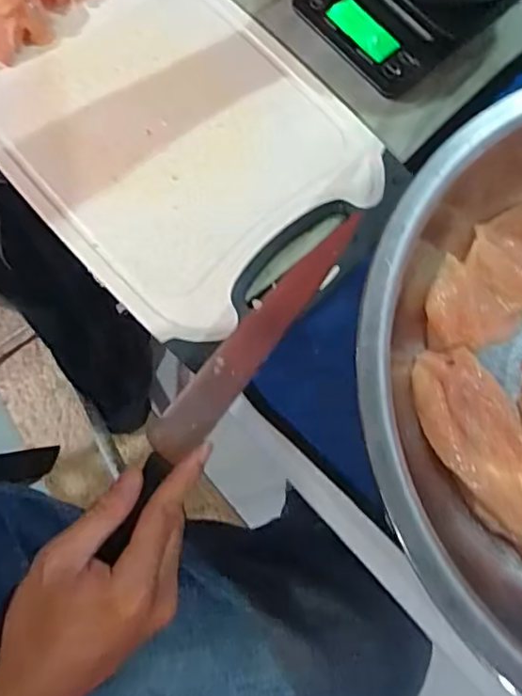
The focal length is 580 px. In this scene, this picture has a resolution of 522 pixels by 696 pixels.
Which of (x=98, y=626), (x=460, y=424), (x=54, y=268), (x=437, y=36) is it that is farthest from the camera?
(x=54, y=268)

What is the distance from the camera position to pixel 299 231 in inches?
17.11

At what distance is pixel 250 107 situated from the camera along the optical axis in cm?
45.6

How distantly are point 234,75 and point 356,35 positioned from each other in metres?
0.108

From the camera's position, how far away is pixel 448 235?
0.399 metres

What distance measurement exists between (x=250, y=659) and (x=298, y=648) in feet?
0.096

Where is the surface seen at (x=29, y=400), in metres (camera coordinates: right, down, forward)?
(-0.356, 0.071, 0.954)

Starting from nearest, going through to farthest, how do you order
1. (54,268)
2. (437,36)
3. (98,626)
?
1. (98,626)
2. (437,36)
3. (54,268)

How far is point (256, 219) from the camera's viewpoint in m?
0.438

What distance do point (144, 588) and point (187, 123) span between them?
334 millimetres

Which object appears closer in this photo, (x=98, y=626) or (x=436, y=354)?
(x=98, y=626)

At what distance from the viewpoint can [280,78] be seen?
45.5cm

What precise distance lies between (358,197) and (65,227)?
0.227 meters

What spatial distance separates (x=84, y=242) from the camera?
17.63 inches

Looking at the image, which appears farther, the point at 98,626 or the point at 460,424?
the point at 460,424

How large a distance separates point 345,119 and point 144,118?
0.533ft

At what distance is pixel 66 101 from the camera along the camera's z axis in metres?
0.467

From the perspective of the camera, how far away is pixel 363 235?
42.7 centimetres

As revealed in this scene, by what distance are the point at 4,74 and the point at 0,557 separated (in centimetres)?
37.0

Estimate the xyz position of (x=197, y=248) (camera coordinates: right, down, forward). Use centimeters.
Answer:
(-4.6, -8.0, 44.1)

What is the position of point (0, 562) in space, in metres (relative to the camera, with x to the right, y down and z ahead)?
(-0.166, 0.134, 0.410)

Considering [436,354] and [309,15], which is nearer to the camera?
[436,354]

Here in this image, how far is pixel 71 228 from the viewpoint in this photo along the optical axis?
0.450m
